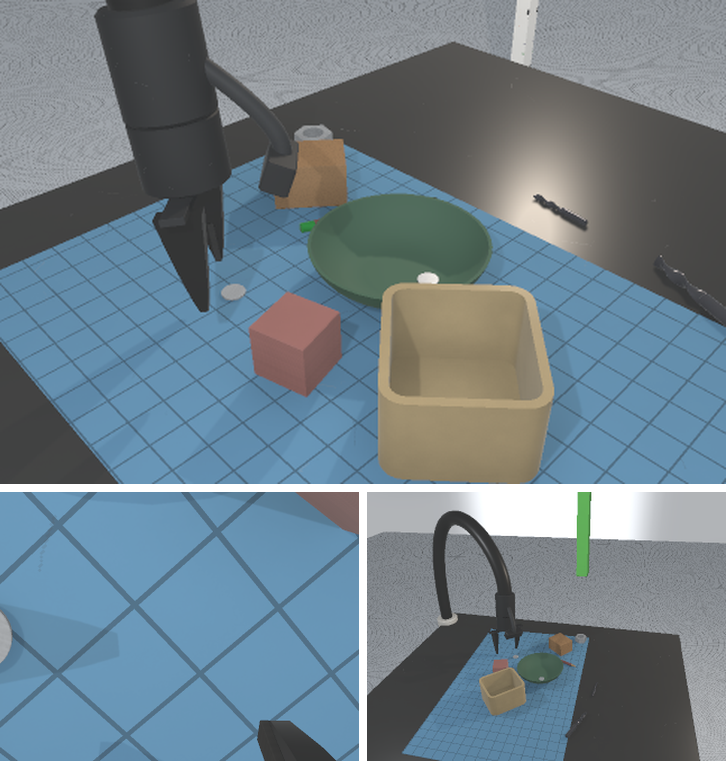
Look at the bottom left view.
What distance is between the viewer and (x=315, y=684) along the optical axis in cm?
15.5

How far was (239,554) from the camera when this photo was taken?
5.32 inches

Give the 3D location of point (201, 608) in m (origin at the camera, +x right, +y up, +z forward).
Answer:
(0.006, 0.005, 0.138)

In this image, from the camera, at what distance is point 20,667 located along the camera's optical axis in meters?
0.13

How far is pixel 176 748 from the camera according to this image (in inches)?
6.00

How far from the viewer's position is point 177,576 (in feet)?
0.44

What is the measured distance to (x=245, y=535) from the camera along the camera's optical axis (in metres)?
0.13

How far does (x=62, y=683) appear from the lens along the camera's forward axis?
0.14 metres

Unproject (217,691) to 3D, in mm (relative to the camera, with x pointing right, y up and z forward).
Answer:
(11, -19, 148)

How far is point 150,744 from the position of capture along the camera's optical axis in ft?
0.49

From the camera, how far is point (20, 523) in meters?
0.12
